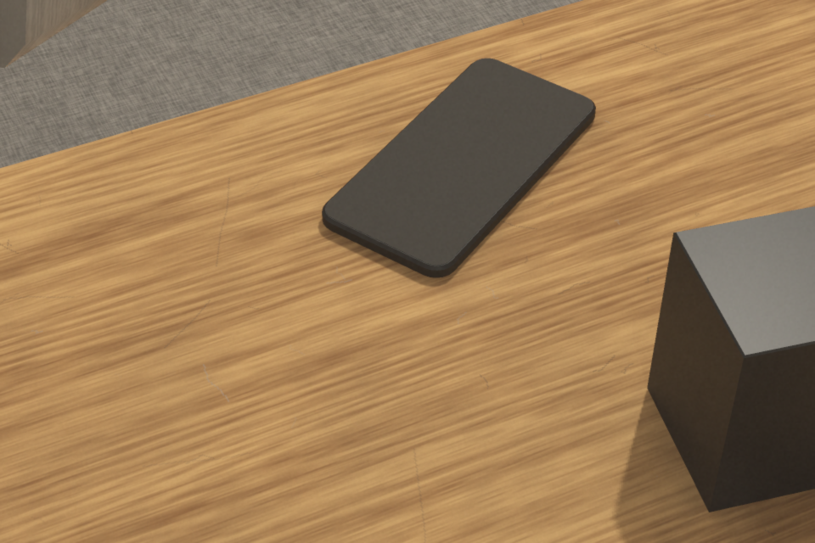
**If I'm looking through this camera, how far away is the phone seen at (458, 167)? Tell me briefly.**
It's about 34.0 inches away.

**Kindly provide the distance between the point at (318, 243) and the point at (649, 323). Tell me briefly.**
That's roughly 6.4 inches.

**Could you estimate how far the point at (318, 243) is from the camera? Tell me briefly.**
32.9 inches, roughly.

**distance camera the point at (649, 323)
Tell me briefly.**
Somewhere near 31.5 inches.

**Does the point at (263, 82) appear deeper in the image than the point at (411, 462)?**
yes

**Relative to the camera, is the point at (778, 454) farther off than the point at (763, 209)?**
no

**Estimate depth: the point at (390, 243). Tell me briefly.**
It's 32.4 inches away.

